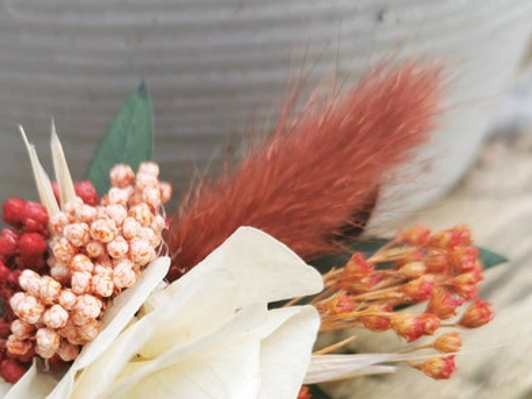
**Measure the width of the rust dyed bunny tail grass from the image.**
approx. 2.0 cm

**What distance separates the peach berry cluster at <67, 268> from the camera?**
approx. 17.6 cm

